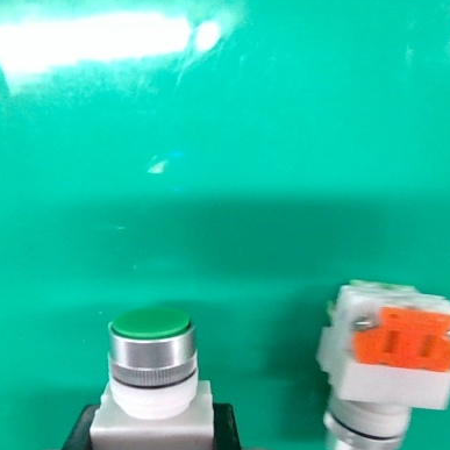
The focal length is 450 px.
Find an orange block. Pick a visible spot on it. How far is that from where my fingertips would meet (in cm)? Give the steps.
Where the fingertips would meet: pixel (158, 449), depth ≈ 16.4 cm
Orange block: pixel (409, 337), depth ≈ 14.3 cm
Forward = object depth - fingertip depth = 14.3 - 16.4 = -2.1 cm
Right of the fingertips ≈ 8.1 cm
Down from the fingertips ≈ -4.4 cm
Straight-line distance = sqrt(forward^2 + right^2 + down^2) = sqrt((-2.1)^2 + 8.1^2 + (-4.4)^2) = 9.5 cm
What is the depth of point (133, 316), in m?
0.145
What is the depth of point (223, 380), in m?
0.180
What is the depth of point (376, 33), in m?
0.142
